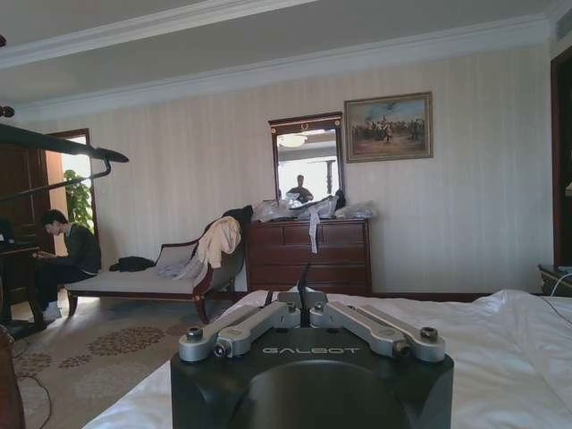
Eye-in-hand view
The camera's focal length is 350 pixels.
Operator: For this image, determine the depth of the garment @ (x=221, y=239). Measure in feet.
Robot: 10.2 ft
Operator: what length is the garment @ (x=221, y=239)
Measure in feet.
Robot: 1.5 ft
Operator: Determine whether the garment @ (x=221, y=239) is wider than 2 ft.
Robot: no
